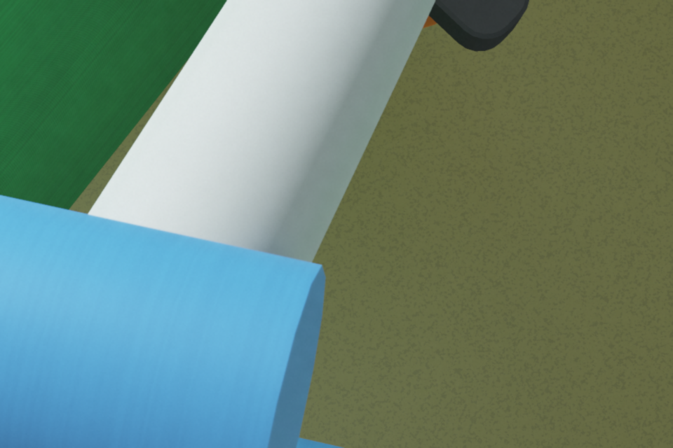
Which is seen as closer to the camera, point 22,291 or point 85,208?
point 22,291

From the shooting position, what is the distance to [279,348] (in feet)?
1.27

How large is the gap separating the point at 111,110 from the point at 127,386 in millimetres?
562

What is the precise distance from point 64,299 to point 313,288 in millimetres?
54

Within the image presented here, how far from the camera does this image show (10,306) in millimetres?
390

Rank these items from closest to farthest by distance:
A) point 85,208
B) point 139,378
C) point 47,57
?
point 139,378, point 47,57, point 85,208

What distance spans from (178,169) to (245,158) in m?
0.02

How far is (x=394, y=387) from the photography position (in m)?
0.92

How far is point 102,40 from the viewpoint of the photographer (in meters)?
0.88

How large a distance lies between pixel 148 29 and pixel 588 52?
23.7 centimetres

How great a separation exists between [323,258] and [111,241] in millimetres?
544

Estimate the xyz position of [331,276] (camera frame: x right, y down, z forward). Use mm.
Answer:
(-3, 26, 941)

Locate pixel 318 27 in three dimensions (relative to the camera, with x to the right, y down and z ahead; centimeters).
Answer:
(-0.5, -5.2, 49.8)

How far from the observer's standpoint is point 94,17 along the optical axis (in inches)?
33.74

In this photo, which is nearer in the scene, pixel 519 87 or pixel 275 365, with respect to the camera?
pixel 275 365

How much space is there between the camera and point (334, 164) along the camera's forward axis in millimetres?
474

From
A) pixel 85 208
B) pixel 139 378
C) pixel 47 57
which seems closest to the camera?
pixel 139 378

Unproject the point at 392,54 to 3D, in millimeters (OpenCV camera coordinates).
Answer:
(16, -47, 522)

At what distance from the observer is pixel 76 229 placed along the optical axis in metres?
0.41

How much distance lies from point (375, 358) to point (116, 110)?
18.0 centimetres

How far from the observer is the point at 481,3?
0.80 m

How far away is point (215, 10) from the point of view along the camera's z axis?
99.0cm
